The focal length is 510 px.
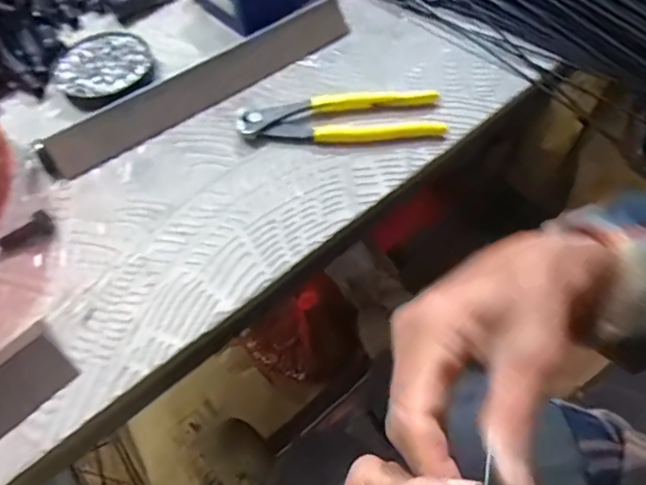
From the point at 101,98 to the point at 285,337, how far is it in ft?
2.153

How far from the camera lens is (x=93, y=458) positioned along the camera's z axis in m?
0.959

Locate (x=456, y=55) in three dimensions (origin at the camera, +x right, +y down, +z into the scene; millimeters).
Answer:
(123, -173, 466)

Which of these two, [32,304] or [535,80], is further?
[535,80]

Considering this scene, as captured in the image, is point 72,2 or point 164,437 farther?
point 164,437

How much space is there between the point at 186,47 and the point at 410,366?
40.7 cm

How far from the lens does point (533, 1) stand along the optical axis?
47.2 cm

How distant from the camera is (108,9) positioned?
0.516 metres

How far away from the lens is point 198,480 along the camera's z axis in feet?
2.964

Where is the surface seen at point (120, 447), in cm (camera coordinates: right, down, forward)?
(-38.9, 39.3, 97.0)

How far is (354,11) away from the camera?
19.64 inches

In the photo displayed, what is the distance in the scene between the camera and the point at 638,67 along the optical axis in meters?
0.427

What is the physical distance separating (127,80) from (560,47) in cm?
39.1

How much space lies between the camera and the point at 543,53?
17.97 inches

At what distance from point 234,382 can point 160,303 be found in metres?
0.690

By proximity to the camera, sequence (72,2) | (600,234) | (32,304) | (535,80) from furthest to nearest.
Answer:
(72,2), (535,80), (32,304), (600,234)

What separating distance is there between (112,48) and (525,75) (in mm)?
376

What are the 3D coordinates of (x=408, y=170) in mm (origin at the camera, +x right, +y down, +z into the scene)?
(67, -56, 395)

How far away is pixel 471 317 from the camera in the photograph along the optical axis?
0.657 ft

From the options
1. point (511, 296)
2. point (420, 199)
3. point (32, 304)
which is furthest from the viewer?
point (420, 199)

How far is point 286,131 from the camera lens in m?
0.414

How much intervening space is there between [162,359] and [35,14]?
0.395 metres
